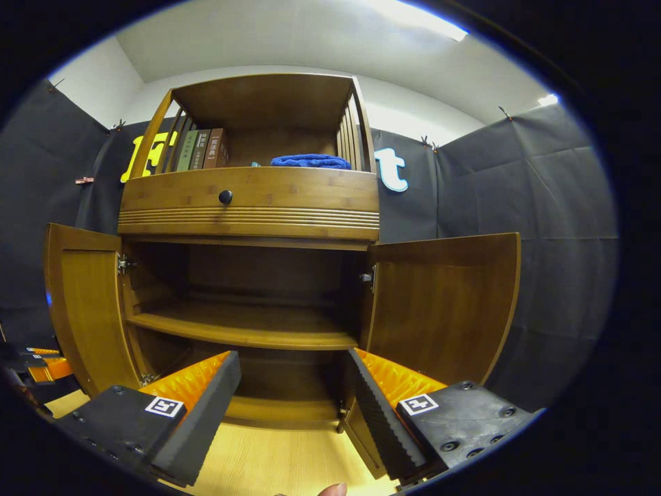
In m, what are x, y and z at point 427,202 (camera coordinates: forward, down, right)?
(0.750, -0.187, 0.365)

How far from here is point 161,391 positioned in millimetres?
56

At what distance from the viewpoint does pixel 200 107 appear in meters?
0.325

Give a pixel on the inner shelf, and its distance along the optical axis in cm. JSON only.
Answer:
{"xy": [244, 327], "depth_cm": 27.4}

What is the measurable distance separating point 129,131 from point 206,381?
89.0cm

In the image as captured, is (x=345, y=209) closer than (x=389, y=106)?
Yes

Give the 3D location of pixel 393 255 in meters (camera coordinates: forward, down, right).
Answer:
(0.220, 0.009, 0.065)

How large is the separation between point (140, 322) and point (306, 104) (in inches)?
21.72

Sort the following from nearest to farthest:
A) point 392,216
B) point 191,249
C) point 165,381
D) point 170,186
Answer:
point 165,381 < point 170,186 < point 191,249 < point 392,216

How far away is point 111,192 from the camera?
1.341 feet

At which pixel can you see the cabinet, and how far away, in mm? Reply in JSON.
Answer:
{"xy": [248, 207], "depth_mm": 224}

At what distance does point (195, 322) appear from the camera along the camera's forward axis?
0.844 ft

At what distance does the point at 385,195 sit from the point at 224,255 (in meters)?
0.543

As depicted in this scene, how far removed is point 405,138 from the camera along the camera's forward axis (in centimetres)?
77.0

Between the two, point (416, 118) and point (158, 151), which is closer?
point (158, 151)

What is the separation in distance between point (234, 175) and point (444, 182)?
803mm

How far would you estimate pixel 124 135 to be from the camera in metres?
0.402

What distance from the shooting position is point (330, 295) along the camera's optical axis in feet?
1.581

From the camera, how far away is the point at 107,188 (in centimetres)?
39.9
